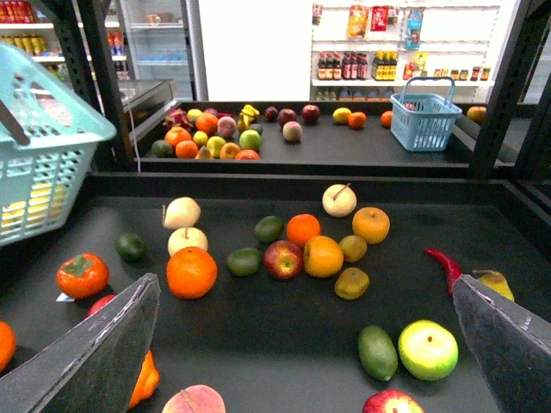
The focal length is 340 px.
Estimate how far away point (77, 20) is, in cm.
82.3
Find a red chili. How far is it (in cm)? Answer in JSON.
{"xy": [450, 266], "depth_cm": 70.9}
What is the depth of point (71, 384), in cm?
6.4
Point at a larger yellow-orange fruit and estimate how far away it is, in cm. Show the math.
Pixel: (370, 221)
Edge pixels: (352, 225), (389, 225)
Size in the image = 389 − 352 = 37 px
Physical size ≈ 8.4 cm
Depth = focal length × physical size / size in the image = 340 × 8.4 / 37 = 77.2 cm
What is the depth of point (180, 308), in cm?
64.8
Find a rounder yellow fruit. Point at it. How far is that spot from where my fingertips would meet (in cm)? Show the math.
Where the fingertips would meet: pixel (302, 287), depth ≈ 10.0 cm
Rounder yellow fruit: pixel (324, 257), depth ≈ 68.4 cm
Ahead = object depth − fingertip depth = 68.4 − 10.0 = 58.4 cm
Right of the fingertips ≈ 8.9 cm
Down from the fingertips ≈ 7.1 cm
Distance = √(ahead² + right² + down²) = √(58.4² + 8.9² + 7.1²) = 59.5 cm
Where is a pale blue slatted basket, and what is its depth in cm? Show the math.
Pixel: (424, 116)
Edge pixels: (393, 114), (461, 114)
Size in the image = 461 − 393 = 68 px
Physical size ≈ 26.2 cm
Depth = focal length × physical size / size in the image = 340 × 26.2 / 68 = 131.0 cm
